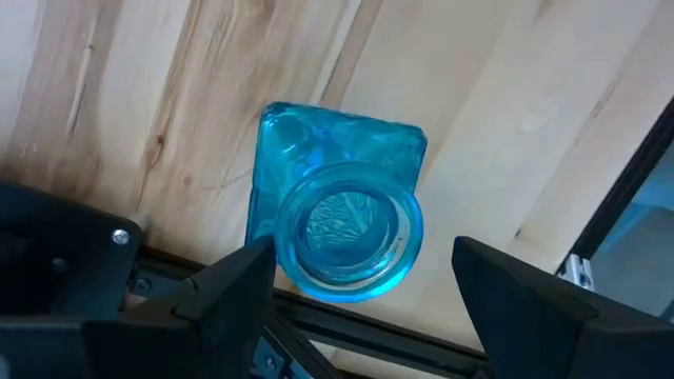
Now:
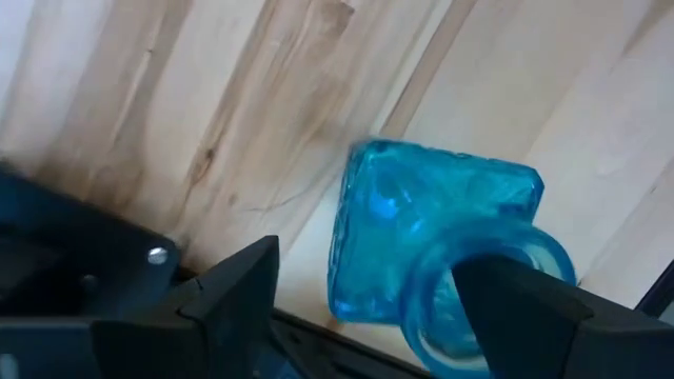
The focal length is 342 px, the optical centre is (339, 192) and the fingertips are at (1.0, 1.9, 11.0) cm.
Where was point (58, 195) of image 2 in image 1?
[21, 189]
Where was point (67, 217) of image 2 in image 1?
[32, 208]
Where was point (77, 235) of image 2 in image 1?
[43, 223]
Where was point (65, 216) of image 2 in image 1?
[30, 207]
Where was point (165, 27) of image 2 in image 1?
[102, 23]
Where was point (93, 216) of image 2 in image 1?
[56, 205]
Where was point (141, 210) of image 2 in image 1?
[103, 196]
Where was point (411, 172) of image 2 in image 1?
[304, 129]
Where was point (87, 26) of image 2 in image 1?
[25, 26]
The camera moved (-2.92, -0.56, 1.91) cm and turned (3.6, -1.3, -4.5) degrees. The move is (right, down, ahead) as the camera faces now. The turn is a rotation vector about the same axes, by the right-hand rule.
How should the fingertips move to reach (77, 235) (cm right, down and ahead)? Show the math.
In image 1: (43, 223)
Lens distortion: small
Without the rotation = (43, 223) rotated by (-3.6, 1.3, 4.5) degrees = (52, 221)
Disparity in x = 52 - 77 = -25 px
Pixels from centre = 52 - 339 = -287 px
Depth = (focal length * move right - pixels from centre * move ahead) / disparity = (342 * (-2.92) - (-287) * 1.91) / (-25) = (-998.64 - (-548.17)) / (-25) = -450.47 / (-25) = 18.0 cm
Right of the camera: about -14.0 cm
Down from the camera: about 2.3 cm
Offset = (right, down, depth) - fingertips = (-14.0, 2.3, 18.0) - (1.0, 1.9, 11.0) = (-15.0, 0.4, 7.0) cm
Would closing now pinch that exact spot? no
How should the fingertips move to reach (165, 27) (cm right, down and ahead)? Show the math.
In image 1: (102, 23)
Lens distortion: small, but the point shifts too little to triangulate reliably
Depth: about 17.5 cm
Right of the camera = (x - centre x) * depth / focal length = (165 - 339) * 17.5 / 342 = -8.9 cm
Down from the camera = (y - centre y) * depth / focal length = (27 - 192) * 17.5 / 342 = -8.4 cm
Offset = (right, down, depth) - fingertips = (-8.9, -8.4, 17.5) - (1.0, 1.9, 11.0) = (-9.9, -10.3, 6.5) cm
Would closing now pinch that exact spot? no
